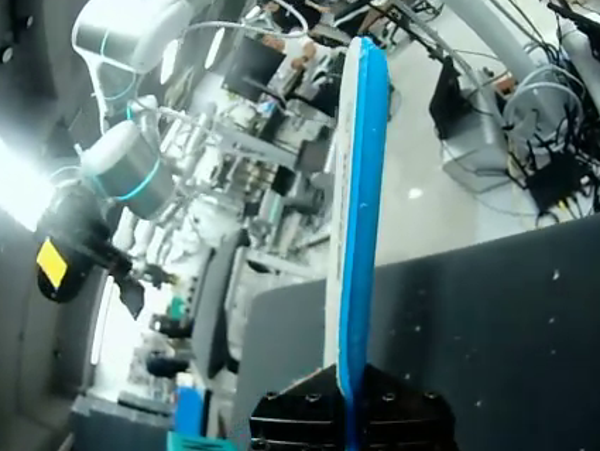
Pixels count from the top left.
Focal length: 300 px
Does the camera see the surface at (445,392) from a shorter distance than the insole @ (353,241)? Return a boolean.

false

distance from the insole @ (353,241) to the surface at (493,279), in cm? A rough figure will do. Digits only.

16

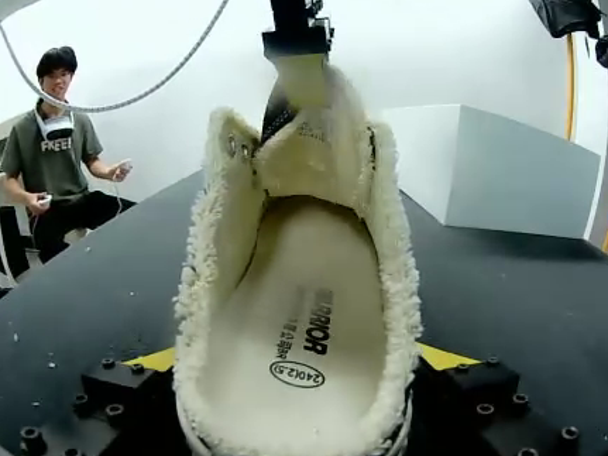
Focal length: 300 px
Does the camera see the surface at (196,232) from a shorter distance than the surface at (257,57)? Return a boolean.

true

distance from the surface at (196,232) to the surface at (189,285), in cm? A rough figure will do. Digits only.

2

